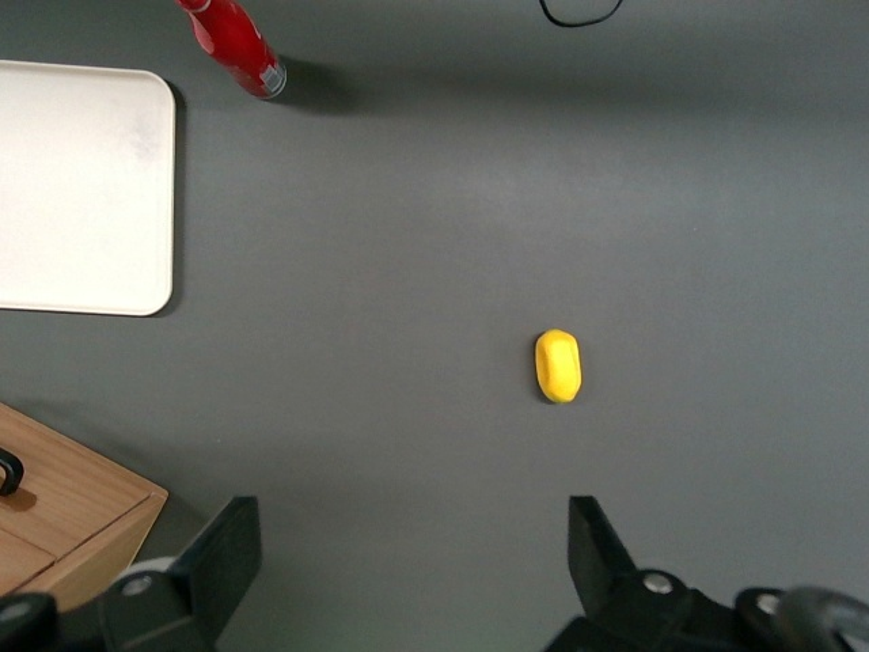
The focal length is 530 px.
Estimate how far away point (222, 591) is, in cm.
11.9
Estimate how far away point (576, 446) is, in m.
0.61
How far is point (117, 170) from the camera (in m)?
0.57
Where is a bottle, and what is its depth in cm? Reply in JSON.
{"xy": [227, 34], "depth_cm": 45.5}
